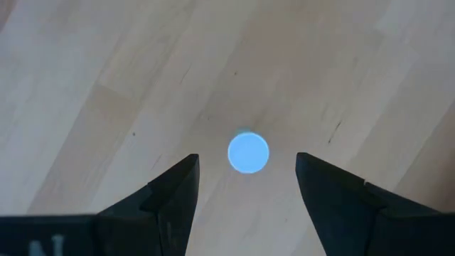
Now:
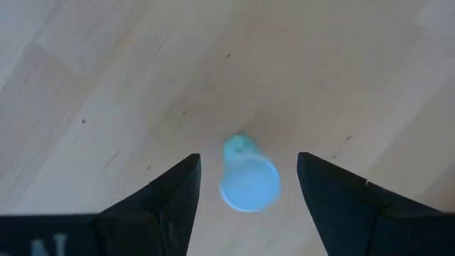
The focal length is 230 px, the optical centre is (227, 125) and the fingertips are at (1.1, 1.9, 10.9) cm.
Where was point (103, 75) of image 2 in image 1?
[147, 98]
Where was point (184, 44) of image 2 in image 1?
[204, 68]
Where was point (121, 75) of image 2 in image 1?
[159, 96]
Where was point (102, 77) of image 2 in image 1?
[146, 99]
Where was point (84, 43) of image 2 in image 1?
[133, 76]
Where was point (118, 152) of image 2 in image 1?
[161, 155]
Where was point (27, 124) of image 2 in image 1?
[94, 141]
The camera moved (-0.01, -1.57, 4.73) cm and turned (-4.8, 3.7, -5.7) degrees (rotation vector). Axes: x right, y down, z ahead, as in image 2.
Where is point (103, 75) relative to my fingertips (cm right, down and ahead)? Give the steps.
Match in image 1: (147, 98)
Lens distortion: small
Corrected for the turn = (147, 98) rotated by (4.8, -3.7, 5.7) degrees = (133, 68)
Disparity in x = 133 − 103 = 30 px
Pixels from centre = 133 − 227 = -94 px
Depth = (focal length × move right − pixels from centre × move ahead) / disparity = (230 × (-0.01) − (-94) × 4.73) / 30 = (-2.3 − (-444.62)) / 30 = 442.32 / 30 = 14.7 cm
Right of the camera = (x − centre x) × depth / focal length = (103 − 227) × 14.7 / 230 = -7.9 cm
Down from the camera = (y − centre y) × depth / focal length = (75 − 125) × 14.7 / 230 = -3.2 cm
From the fingertips = (right, down, depth) − fingertips = (-7.9, -3.2, 14.7) − (1.1, 1.9, 10.9) = (-9.0, -5.1, 3.8) cm
Would the fingertips close on that exact spot? no
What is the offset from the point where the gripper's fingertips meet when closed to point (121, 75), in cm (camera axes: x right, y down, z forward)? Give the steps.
Match in image 1: (159, 96)
Lens distortion: small
Corrected for the turn = (159, 96) rotated by (4.8, -3.7, 5.7) degrees = (146, 68)
Disparity in x = 146 − 121 = 25 px
Pixels from centre = 146 − 227 = -81 px
Depth = (focal length × move right − pixels from centre × move ahead) / disparity = (230 × (-0.01) − (-81) × 4.73) / 25 = (-2.3 − (-383.13)) / 25 = 380.83 / 25 = 15.2 cm
Right of the camera = (x − centre x) × depth / focal length = (121 − 227) × 15.2 / 230 = -7.0 cm
Down from the camera = (y − centre y) × depth / focal length = (75 − 125) × 15.2 / 230 = -3.3 cm
From the fingertips = (right, down, depth) − fingertips = (-7.0, -3.3, 15.2) − (1.1, 1.9, 10.9) = (-8.1, -5.2, 4.3) cm
Would the fingertips close on that exact spot? no
